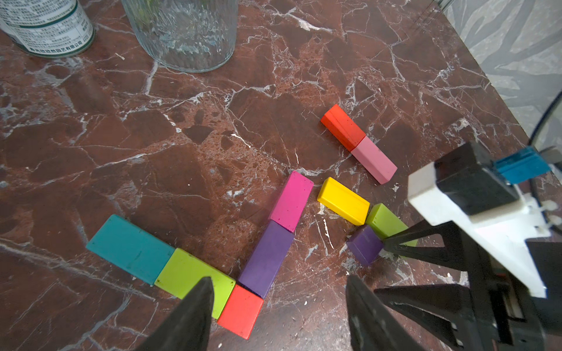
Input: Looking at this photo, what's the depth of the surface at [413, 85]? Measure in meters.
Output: about 0.370 m
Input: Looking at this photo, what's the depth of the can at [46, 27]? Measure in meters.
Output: about 0.188 m
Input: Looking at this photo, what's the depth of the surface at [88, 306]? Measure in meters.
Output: about 0.156 m
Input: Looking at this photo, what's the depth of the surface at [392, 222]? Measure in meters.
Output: about 0.239 m
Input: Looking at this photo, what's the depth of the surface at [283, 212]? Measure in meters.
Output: about 0.208 m
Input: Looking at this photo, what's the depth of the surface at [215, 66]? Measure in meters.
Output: about 0.258 m
